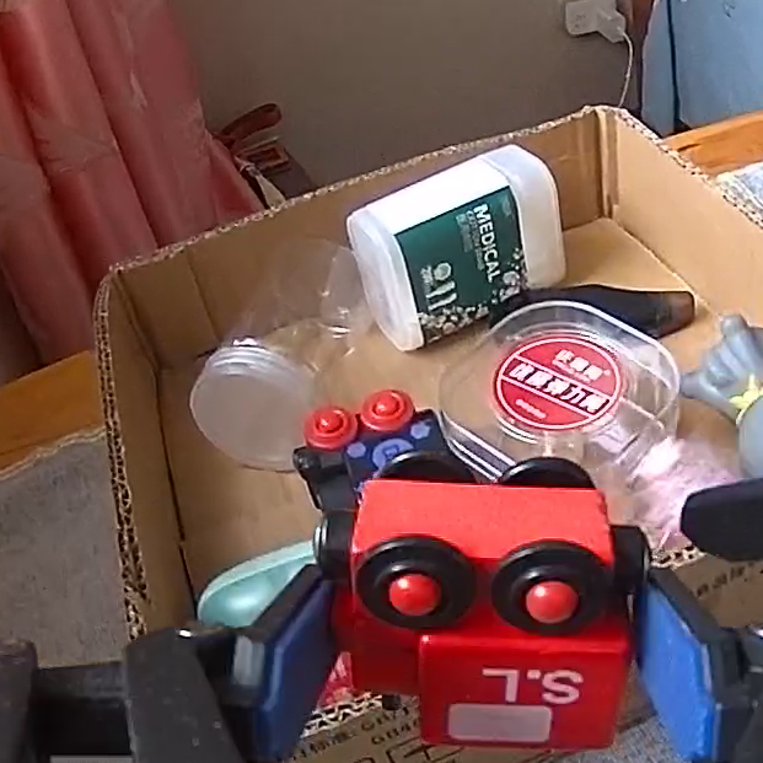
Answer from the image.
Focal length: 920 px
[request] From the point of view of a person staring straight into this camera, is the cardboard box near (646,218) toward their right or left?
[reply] left
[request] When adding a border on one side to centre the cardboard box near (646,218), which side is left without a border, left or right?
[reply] left
